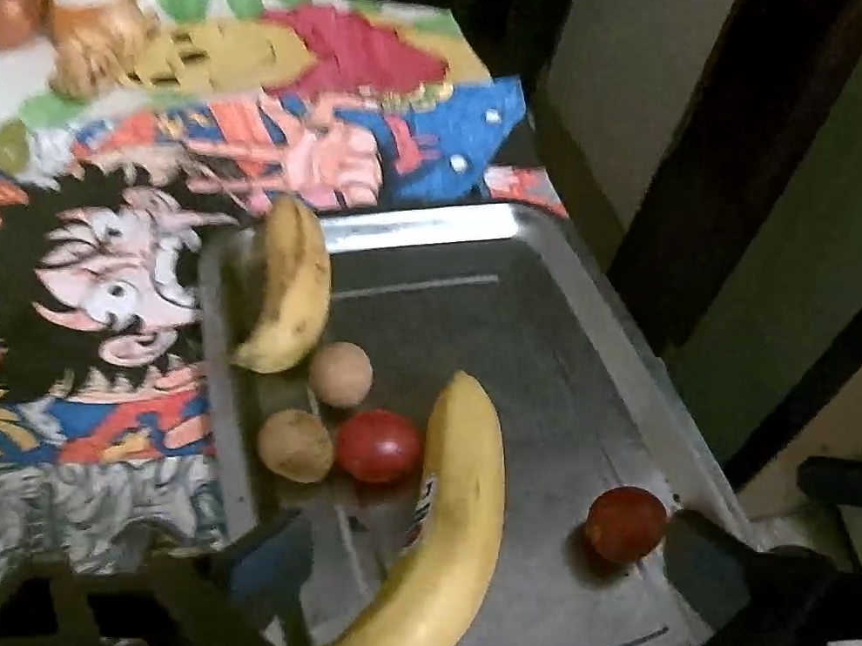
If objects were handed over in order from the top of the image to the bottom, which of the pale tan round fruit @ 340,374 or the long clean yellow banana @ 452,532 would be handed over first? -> The pale tan round fruit
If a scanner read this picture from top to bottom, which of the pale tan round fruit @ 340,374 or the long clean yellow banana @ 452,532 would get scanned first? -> The pale tan round fruit
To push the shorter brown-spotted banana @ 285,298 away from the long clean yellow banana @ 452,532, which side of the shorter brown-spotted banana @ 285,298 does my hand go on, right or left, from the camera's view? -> Right
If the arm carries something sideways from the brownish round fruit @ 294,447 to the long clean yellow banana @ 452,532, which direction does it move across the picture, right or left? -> Right
